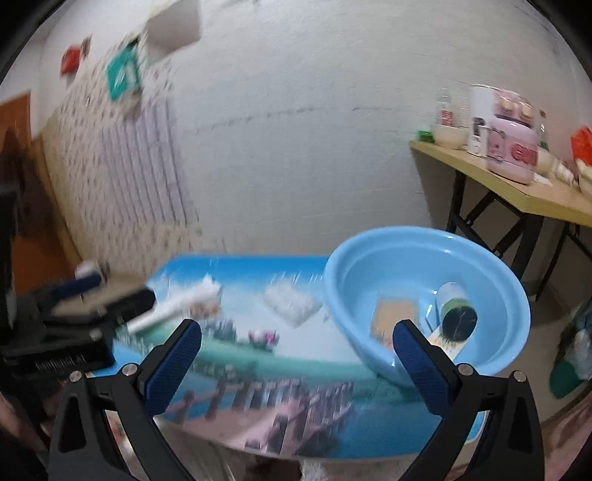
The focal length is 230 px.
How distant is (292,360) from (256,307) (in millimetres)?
114

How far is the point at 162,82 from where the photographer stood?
26.71 inches

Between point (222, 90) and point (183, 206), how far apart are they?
0.554 meters

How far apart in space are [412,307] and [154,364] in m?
0.314

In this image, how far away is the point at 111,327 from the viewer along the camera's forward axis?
87 mm

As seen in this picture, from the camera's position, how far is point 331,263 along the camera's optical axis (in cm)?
25.7

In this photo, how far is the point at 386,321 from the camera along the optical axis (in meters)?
0.267

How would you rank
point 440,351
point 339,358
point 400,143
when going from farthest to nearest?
point 400,143 → point 339,358 → point 440,351

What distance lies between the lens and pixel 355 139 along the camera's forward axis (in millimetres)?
723

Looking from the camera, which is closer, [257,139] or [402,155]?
[402,155]

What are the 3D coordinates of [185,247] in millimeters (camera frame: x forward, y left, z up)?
(1104, 585, -34)

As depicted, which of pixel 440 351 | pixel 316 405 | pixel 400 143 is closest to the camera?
pixel 440 351

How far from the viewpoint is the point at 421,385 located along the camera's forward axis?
0.217 ft

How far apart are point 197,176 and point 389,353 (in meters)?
0.964

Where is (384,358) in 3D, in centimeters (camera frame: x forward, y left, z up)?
(14.0, -6.5, -8.5)

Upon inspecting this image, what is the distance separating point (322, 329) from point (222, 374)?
144 millimetres

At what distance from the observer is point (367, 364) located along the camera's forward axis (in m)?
0.229

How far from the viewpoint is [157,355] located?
2.63 inches

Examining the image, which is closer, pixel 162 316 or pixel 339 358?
pixel 339 358

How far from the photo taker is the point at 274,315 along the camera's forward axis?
320mm

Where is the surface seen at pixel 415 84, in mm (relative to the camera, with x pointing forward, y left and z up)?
(572, -409, 548)

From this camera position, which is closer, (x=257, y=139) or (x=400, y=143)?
(x=400, y=143)
